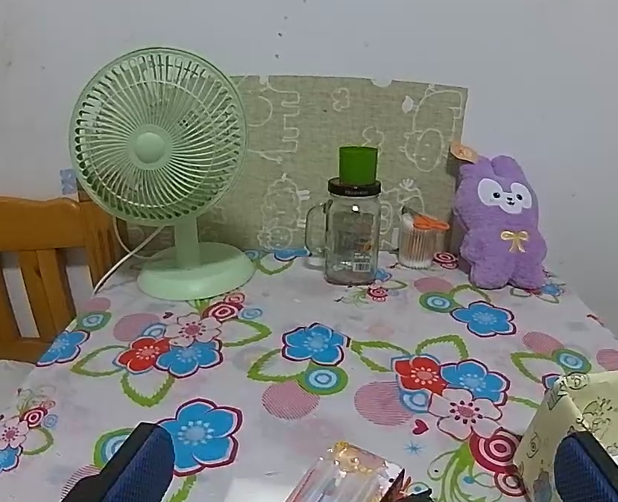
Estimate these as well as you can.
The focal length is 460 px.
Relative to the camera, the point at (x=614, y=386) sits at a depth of 0.26m.
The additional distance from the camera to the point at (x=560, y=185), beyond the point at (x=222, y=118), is 0.23m.
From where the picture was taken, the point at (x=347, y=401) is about 0.41m away.
